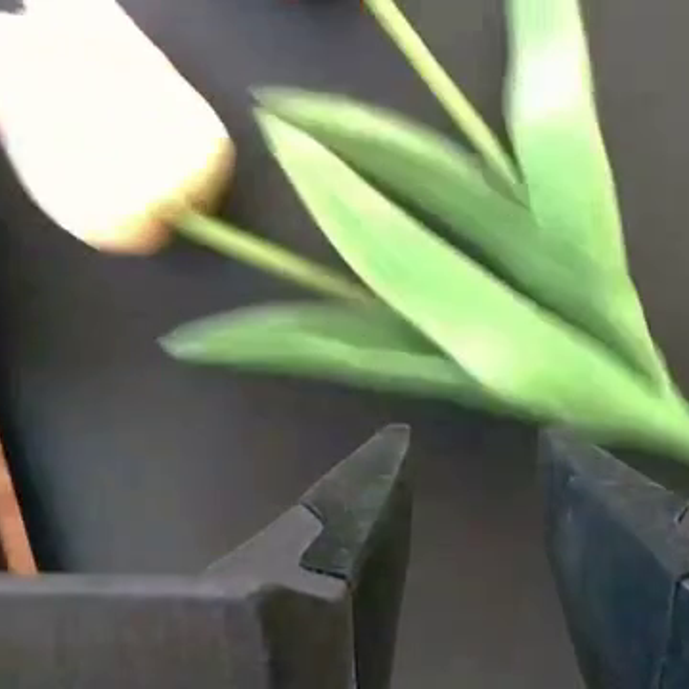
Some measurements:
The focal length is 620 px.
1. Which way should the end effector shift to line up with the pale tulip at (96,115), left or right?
left
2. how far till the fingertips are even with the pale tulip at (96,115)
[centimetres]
3.5cm
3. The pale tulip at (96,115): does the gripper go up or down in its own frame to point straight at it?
up
